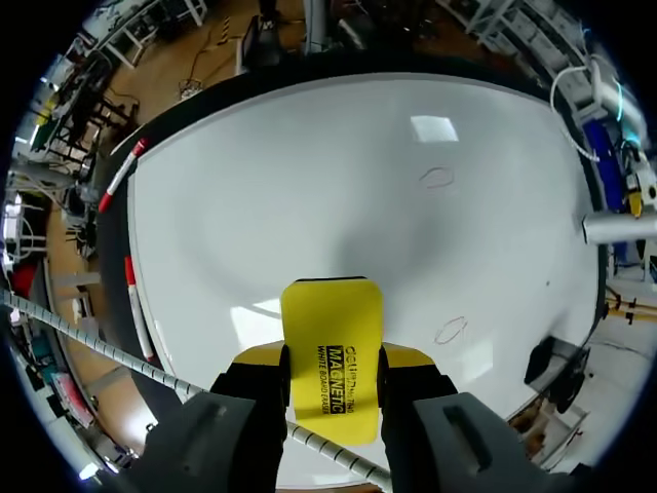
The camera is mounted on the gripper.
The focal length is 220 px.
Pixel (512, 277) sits 204 mm from the camera.
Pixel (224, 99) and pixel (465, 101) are 322 mm apart.
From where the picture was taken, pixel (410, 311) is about 201 mm away.
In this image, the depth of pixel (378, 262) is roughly 200 mm.
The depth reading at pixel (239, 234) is 197 mm.
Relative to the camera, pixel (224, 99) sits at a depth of 200 mm.
